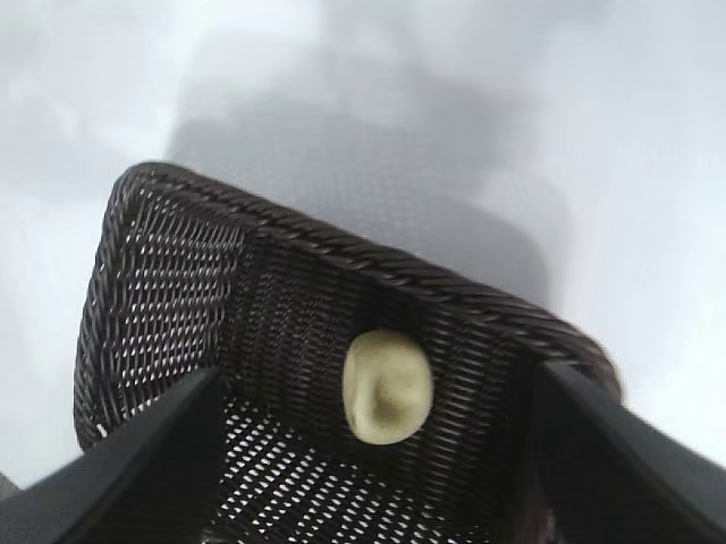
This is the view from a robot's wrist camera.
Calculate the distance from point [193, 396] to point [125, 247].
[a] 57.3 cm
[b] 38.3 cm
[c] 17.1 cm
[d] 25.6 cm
[d]
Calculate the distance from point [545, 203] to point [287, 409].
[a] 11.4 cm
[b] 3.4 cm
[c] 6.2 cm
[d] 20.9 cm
[d]
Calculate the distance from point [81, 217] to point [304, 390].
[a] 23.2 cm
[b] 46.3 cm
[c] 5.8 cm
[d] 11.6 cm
[a]
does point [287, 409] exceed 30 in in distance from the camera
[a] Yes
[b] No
[b]
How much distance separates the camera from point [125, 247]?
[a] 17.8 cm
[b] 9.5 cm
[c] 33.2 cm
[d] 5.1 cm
[c]
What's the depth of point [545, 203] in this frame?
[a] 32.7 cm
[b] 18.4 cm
[a]
